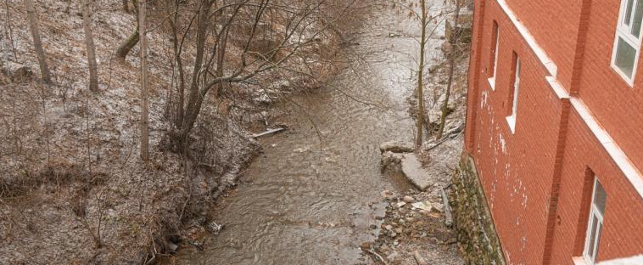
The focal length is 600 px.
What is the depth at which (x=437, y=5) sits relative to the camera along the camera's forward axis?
3246 centimetres

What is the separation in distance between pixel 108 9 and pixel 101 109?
8.09m

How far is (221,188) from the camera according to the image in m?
15.7

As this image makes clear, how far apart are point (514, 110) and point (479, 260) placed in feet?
10.4

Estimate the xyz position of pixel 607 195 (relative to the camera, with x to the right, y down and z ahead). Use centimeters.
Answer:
(296, 65, 621)

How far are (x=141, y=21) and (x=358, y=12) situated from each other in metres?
14.3

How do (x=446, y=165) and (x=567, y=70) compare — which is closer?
(x=567, y=70)

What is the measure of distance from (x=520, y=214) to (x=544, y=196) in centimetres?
141

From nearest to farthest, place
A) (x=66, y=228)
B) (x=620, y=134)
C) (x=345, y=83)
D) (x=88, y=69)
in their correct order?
(x=620, y=134), (x=66, y=228), (x=88, y=69), (x=345, y=83)

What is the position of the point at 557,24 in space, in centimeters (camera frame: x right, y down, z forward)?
(316, -145, 803)

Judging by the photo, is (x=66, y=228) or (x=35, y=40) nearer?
(x=66, y=228)

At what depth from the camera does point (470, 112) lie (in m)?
14.7

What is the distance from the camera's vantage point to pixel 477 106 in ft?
46.8

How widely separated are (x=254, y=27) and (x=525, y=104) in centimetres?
703

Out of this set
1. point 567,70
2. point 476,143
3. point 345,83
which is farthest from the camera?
point 345,83

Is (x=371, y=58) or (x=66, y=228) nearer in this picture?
(x=66, y=228)

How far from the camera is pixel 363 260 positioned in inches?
510

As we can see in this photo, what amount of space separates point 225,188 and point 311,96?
7.03 metres

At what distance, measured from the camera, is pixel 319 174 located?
16.6 metres

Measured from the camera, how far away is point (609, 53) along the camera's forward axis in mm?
6435

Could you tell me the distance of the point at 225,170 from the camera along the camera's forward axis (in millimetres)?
16476

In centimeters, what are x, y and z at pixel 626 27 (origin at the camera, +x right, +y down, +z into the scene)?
(306, -105, 602)

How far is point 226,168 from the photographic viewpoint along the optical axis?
16554mm
